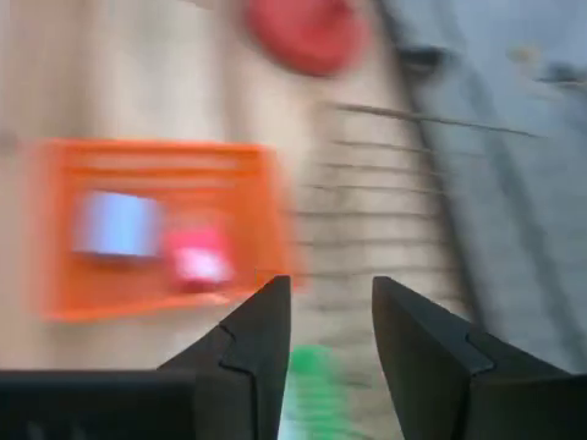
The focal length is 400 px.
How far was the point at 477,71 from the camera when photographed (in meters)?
0.57

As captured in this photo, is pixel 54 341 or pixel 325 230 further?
pixel 325 230

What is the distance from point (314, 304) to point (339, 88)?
0.25 m

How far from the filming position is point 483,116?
539mm

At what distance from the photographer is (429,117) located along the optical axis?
19.42 inches

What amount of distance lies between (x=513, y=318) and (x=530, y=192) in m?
0.18

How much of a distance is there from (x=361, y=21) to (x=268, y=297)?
0.51 meters

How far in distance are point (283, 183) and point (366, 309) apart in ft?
0.45

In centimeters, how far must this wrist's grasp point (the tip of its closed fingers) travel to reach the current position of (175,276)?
19.0

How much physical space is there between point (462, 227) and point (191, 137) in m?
0.29

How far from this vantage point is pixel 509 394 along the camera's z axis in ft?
0.16

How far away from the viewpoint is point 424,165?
17.96 inches

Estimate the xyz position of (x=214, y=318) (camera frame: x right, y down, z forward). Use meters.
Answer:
(-0.059, 0.074, 0.300)

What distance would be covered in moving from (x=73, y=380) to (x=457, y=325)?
65mm

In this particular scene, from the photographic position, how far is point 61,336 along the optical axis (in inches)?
10.12

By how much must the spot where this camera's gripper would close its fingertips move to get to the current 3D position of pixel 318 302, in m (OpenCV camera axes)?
(0.010, 0.051, 0.230)

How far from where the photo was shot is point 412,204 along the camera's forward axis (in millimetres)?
425

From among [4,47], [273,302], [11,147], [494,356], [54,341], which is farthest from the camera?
[4,47]

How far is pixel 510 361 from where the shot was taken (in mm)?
62

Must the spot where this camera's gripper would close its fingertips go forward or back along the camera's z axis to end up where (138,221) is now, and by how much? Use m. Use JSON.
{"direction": "forward", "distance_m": 0.169}

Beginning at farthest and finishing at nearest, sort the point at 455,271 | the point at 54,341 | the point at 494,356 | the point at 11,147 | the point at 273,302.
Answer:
the point at 455,271 > the point at 11,147 > the point at 54,341 > the point at 273,302 > the point at 494,356

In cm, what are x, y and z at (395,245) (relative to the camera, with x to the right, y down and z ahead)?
(10.2, 2.5, 39.5)

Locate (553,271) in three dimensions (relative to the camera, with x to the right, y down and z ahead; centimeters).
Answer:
(30.8, 6.2, 46.5)

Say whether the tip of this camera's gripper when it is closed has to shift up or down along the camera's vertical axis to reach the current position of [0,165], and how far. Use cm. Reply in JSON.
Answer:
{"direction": "up", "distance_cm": 5.8}

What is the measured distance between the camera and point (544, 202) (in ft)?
1.67

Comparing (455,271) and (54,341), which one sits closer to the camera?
(54,341)

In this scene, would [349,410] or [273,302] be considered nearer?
[273,302]
